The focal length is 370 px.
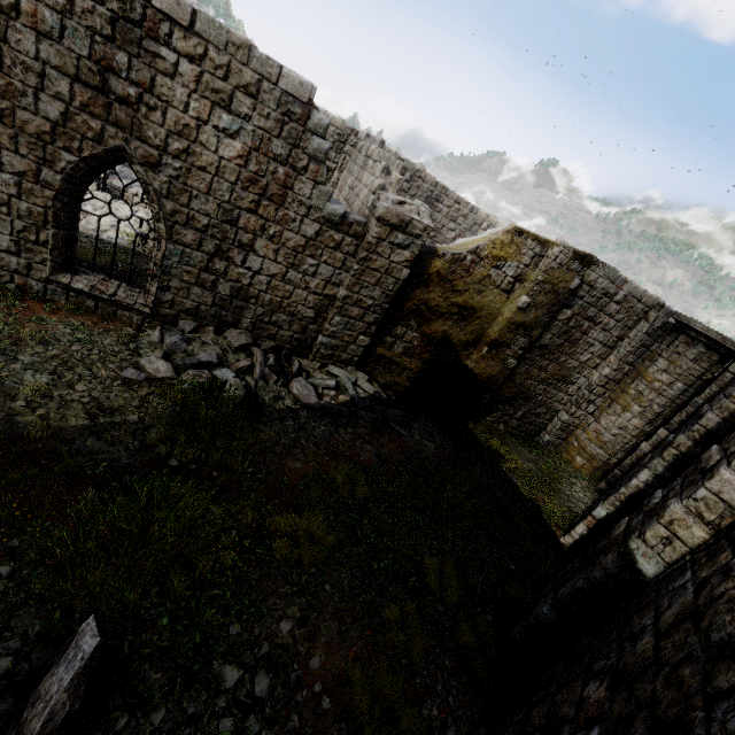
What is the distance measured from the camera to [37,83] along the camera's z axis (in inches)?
254

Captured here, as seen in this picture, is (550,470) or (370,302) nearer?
(370,302)

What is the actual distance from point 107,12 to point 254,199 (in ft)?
11.5

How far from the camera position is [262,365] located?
29.3 ft

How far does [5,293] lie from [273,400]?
6.03 meters

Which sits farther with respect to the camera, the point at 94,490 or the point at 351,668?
the point at 94,490

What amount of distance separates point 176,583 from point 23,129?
8.38 m

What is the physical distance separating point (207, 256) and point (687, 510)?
9.58 m

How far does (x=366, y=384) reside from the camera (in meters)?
10.6

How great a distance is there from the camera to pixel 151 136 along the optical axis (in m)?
7.16

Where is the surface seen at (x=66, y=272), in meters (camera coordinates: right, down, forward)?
(-6.79, -2.14, 8.28)

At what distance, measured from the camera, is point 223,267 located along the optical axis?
8711 mm

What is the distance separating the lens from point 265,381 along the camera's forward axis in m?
8.92

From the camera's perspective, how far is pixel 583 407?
1339cm

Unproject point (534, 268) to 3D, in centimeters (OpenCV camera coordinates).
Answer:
(461, -274, 1015)

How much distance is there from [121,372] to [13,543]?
3.80m

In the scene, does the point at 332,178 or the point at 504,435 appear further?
the point at 332,178

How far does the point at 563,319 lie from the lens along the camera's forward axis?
11.4 meters

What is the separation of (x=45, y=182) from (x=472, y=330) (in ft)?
34.4

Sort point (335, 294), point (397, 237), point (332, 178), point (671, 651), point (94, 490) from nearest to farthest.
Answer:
point (671, 651), point (94, 490), point (397, 237), point (335, 294), point (332, 178)

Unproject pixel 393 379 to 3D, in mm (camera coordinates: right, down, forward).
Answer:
(803, 375, 11414)

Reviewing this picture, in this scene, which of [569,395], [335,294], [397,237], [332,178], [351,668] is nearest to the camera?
[351,668]

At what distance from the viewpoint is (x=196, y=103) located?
23.0ft
